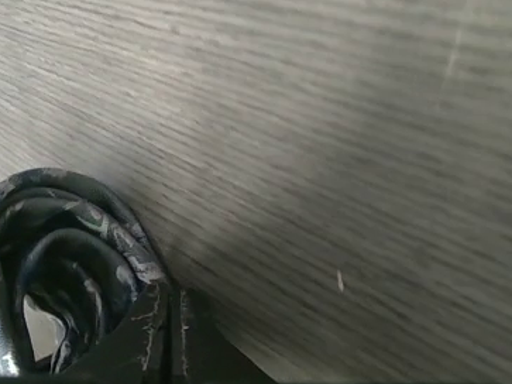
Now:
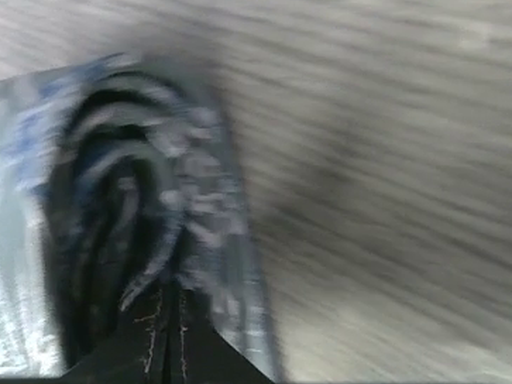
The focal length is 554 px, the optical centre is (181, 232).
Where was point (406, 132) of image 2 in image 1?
[299, 330]
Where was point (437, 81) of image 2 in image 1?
[315, 301]
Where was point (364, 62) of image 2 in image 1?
[265, 273]
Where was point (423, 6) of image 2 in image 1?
[299, 247]
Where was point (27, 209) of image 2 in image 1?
moved
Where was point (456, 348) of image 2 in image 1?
out of view
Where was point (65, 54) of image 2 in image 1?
hidden
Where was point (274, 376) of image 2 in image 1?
on the gripper
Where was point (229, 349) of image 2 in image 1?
on the gripper
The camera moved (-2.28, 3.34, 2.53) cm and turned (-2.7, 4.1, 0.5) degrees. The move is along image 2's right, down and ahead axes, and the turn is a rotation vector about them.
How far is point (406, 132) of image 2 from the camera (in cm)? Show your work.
Same point in image 1: (299, 330)
Lens distortion: small
Corrected for the turn = (299, 330) rotated by (2.7, -4.1, -0.5) degrees = (258, 301)
Shift in y = 301 - 132 = 169 px
Pixels from centre = 301 - 232 = 69 px
Depth = (focal length · move down - pixels from centre · move ahead) / shift = (554 · 3.34 - 69 · 2.53) / 169 = (1850.36 - 174.57) / 169 = 1675.79 / 169 = 9.9 cm
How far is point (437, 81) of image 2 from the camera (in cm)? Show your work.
Same point in image 1: (315, 301)
Lens distortion: small
Corrected for the turn = (315, 301) rotated by (2.7, -4.1, -0.5) degrees = (274, 273)
Shift in y = 273 - 81 = 192 px
Pixels from centre = 273 - 232 = 41 px
Depth = (focal length · move down - pixels from centre · move ahead) / shift = (554 · 3.34 - 41 · 2.53) / 192 = (1850.36 - 103.73) / 192 = 1746.63 / 192 = 9.1 cm
